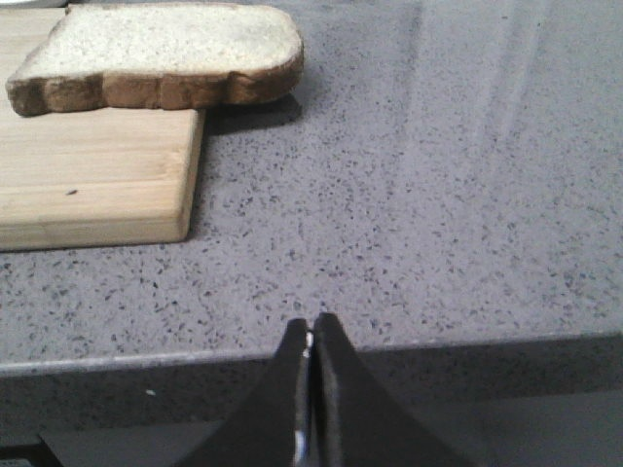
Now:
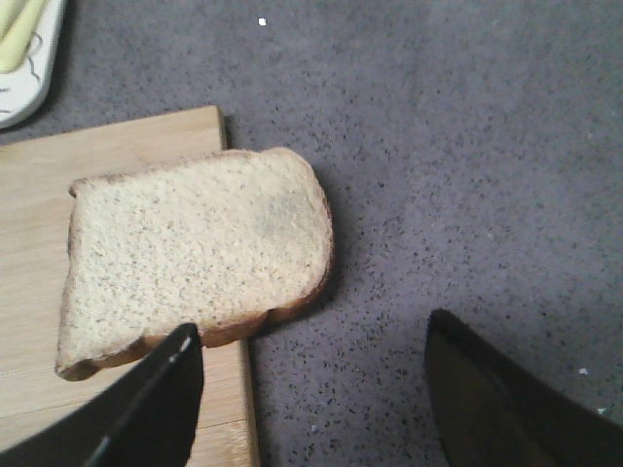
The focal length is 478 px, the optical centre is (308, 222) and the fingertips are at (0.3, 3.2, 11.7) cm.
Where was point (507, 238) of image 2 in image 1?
[463, 100]
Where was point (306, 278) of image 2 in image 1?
[270, 61]
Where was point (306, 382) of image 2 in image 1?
[254, 162]
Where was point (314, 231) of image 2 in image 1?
[285, 42]
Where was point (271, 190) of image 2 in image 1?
[250, 22]
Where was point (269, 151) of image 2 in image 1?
[254, 6]
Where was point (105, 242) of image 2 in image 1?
[87, 31]
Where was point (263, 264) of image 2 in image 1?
[232, 52]
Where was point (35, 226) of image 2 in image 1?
[23, 44]
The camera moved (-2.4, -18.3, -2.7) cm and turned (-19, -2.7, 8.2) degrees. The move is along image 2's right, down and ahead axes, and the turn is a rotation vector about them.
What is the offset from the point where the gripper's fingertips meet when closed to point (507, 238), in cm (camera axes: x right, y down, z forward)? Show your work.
Same point in image 1: (463, 100)
Lens distortion: small
Without the rotation = (463, 100) rotated by (19, 2.7, -8.2) degrees = (482, -125)
Parallax in y = -125 − 238 = -363 px
Pixels from centre = -125 − 222 = -347 px
Depth = (focal length × move down − pixels from centre × move ahead) ÷ parallax = (478 × (-18.3) − (-347) × (-2.7)) ÷ (-363) = (-8747.4 − 936.9) ÷ (-363) = -9684.3 ÷ (-363) = 26.7 cm
Right of the camera = (x − centre x) × depth ÷ focal length = (507 − 308) × 26.7 ÷ 478 = 11.1 cm
Down from the camera = (y − centre y) × depth ÷ focal length = (238 − 222) × 26.7 ÷ 478 = 0.9 cm
Offset = (right, down, depth) − fingertips = (11.1, 0.9, 26.7) − (0.3, 3.2, 11.7) = (10.8, -2.3, 15.0) cm
Would the fingertips close on that exact spot? no
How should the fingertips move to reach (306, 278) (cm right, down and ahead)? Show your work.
Same point in image 1: (270, 61)
Lens distortion: small
Without the rotation = (270, 61) rotated by (19, 2.7, -8.2) degrees = (248, -137)
Parallax in y = -137 − 278 = -415 px
Pixels from centre = -137 − 222 = -359 px
Depth = (focal length × move down − pixels from centre × move ahead) ÷ parallax = (478 × (-18.3) − (-359) × (-2.7)) ÷ (-415) = (-8747.4 − 969.3) ÷ (-415) = -9716.7 ÷ (-415) = 23.4 cm
Right of the camera = (x − centre x) × depth ÷ focal length = (306 − 308) × 23.4 ÷ 478 = -0.1 cm
Down from the camera = (y − centre y) × depth ÷ focal length = (278 − 222) × 23.4 ÷ 478 = 2.7 cm
Offset = (right, down, depth) − fingertips = (-0.1, 2.7, 23.4) − (0.3, 3.2, 11.7) = (-0.4, -0.5, 11.7) cm
Would the fingertips close on that exact spot? no
